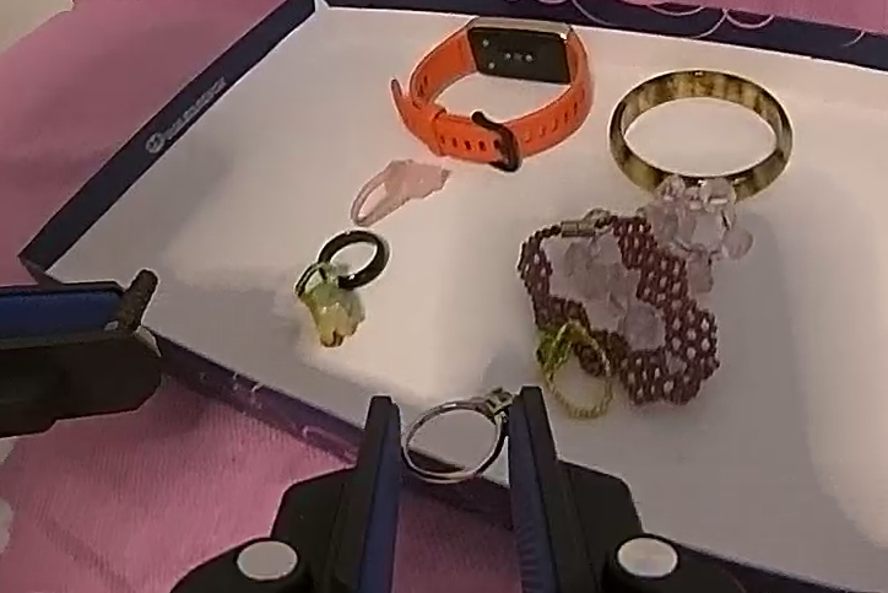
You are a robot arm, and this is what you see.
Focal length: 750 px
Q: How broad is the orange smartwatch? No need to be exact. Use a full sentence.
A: A grasp on the orange smartwatch requires a jaw opening of about 0.07 meters.
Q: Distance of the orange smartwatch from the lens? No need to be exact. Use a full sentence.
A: The distance between the lens and the orange smartwatch is 0.28 meters.
